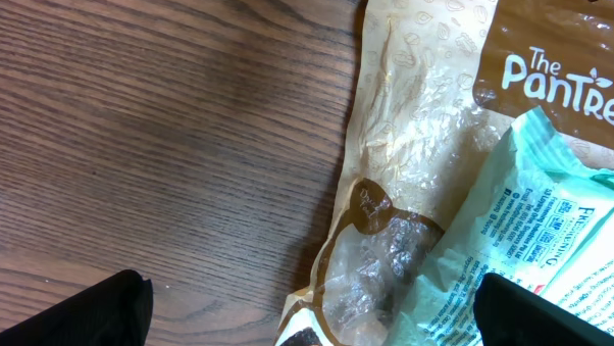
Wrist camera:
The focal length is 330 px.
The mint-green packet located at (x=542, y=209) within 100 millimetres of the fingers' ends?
yes
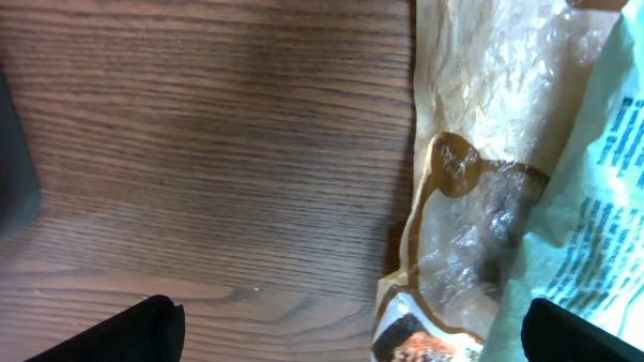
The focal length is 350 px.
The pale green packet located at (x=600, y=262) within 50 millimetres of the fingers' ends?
no
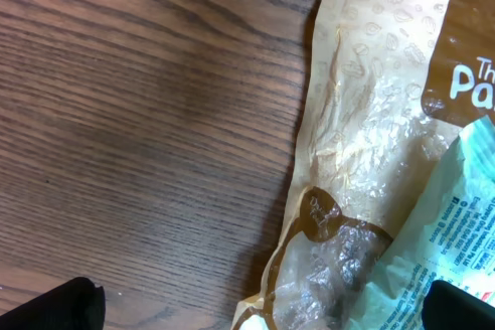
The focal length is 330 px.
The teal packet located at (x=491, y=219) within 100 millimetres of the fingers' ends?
yes
